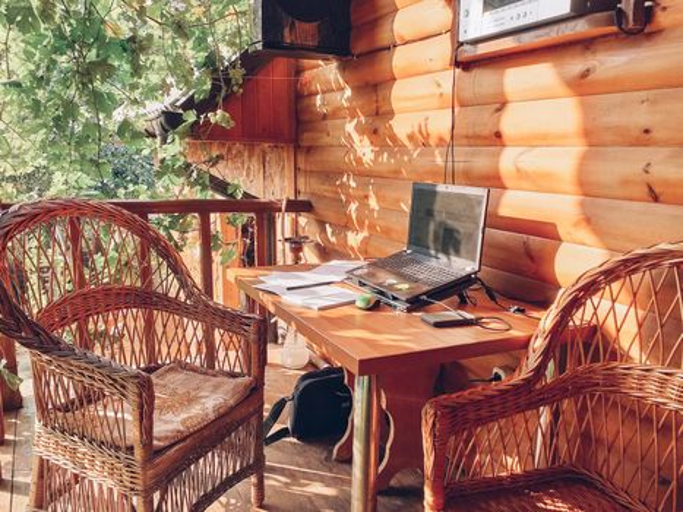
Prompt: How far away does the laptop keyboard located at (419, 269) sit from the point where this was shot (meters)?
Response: Around 2.305 m

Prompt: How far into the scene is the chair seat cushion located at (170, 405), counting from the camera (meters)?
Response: Around 2.105 m

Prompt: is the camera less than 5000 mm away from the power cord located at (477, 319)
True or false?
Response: True

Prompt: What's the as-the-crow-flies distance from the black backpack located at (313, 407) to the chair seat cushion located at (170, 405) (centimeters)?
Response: Around 82.0 cm

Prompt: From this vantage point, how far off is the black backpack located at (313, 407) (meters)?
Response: Around 2.832 m

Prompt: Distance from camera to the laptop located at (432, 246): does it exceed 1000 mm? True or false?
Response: True

